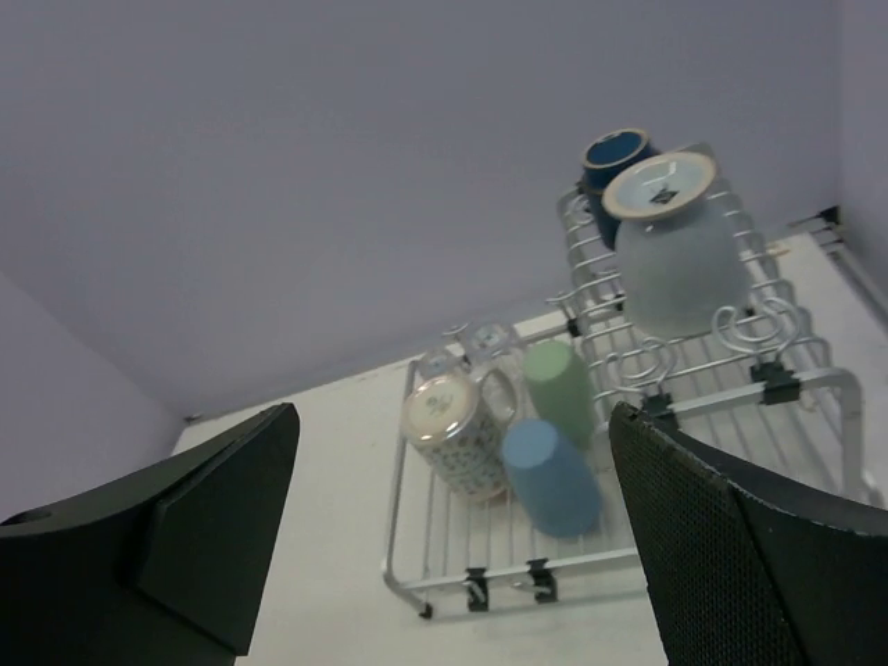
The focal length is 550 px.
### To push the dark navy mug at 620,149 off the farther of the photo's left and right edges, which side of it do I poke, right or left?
Right

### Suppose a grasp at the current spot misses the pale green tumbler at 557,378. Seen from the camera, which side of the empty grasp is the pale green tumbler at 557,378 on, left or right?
Right

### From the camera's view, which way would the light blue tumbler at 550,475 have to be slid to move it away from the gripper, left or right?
Right

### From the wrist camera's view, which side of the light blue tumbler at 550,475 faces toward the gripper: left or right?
Left

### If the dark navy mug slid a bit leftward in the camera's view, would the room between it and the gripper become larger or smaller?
Smaller

